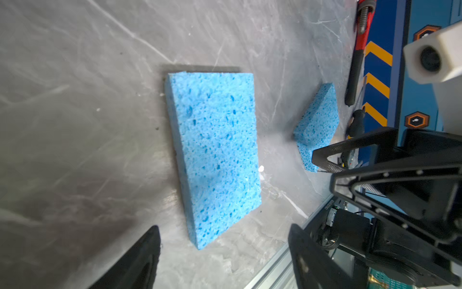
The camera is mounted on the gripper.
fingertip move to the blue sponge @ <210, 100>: left by 0.01 m, up by 0.06 m, forward by 0.06 m
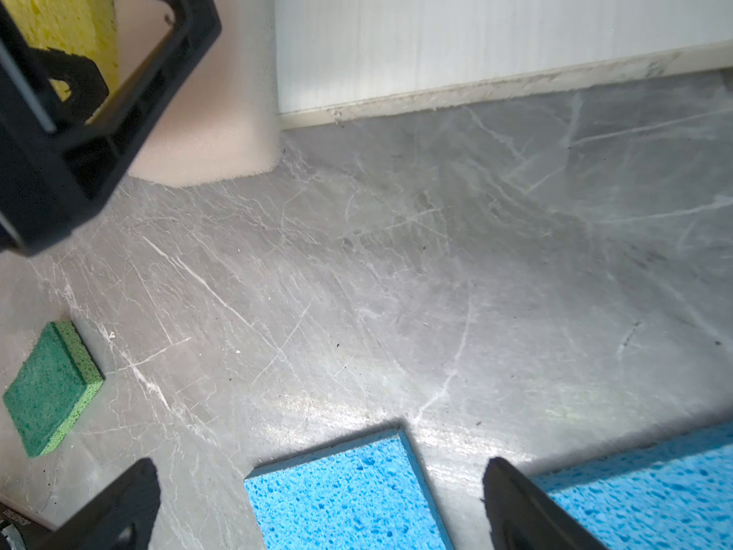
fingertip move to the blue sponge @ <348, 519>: right by 0.02 m, down by 0.13 m, forward by 0.06 m
